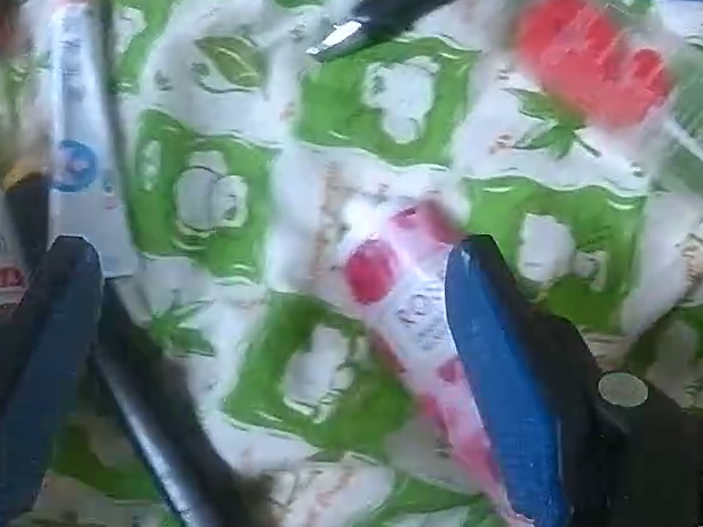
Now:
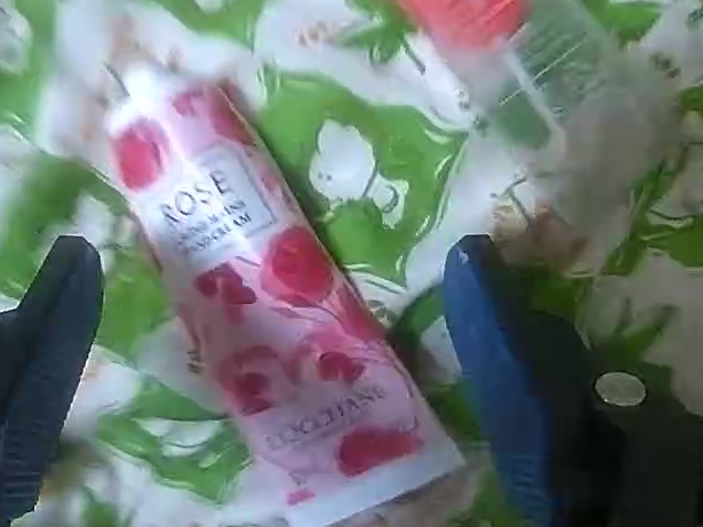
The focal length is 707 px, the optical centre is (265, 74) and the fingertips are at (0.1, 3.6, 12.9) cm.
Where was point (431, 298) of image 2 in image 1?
[642, 341]
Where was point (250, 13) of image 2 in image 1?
[443, 138]
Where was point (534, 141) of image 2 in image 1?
[702, 186]
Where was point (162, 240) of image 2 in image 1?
[402, 343]
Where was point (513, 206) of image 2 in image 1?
[698, 244]
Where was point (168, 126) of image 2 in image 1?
[394, 240]
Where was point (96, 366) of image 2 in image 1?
[348, 473]
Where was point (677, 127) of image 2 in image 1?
out of view
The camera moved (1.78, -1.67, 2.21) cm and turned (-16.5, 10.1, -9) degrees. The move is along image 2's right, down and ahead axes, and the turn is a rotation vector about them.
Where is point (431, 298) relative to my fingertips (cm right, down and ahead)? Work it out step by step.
Match in image 1: (642, 341)
Lens distortion: too large to triangulate
Depth ≈ 13.4 cm
Right of the camera ≈ 3.3 cm
Down from the camera ≈ 4.5 cm
From the fingertips = (right, down, depth) - fingertips = (3.3, 4.5, 13.4) - (0.1, 3.6, 12.9) = (3.2, 0.9, 0.5) cm
Would closing now pinch that exact spot? maybe
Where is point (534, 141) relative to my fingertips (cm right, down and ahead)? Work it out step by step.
Match in image 1: (702, 186)
Lens distortion: too large to triangulate
Depth ≈ 13.1 cm
Right of the camera ≈ 5.3 cm
Down from the camera ≈ 1.3 cm
From the fingertips = (right, down, depth) - fingertips = (5.3, 1.3, 13.1) - (0.1, 3.6, 12.9) = (5.2, -2.3, 0.2) cm
Would closing now pinch that exact spot? no
